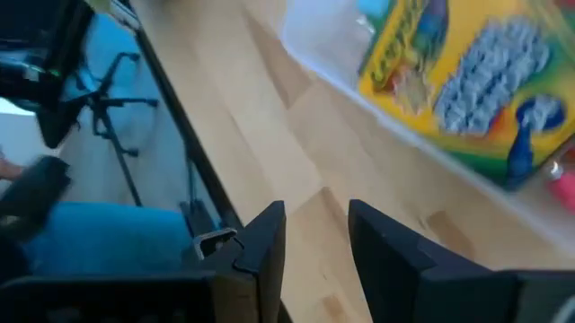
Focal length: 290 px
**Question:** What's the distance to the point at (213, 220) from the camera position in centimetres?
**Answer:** It's roughly 26.5 centimetres from the lens.

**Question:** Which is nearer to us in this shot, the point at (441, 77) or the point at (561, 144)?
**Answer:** That's the point at (561, 144).

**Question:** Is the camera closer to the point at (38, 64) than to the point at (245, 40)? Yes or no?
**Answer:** no

